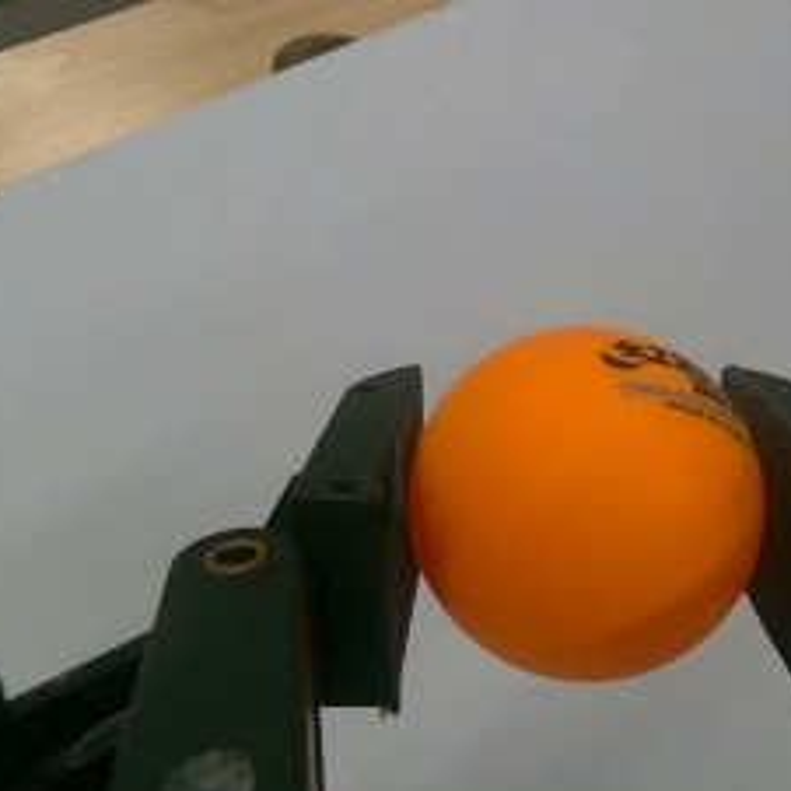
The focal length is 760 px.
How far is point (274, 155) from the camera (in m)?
0.279
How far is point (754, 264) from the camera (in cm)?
28.0
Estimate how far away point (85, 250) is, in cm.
24.8
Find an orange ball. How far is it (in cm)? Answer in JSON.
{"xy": [582, 498], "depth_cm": 8.0}
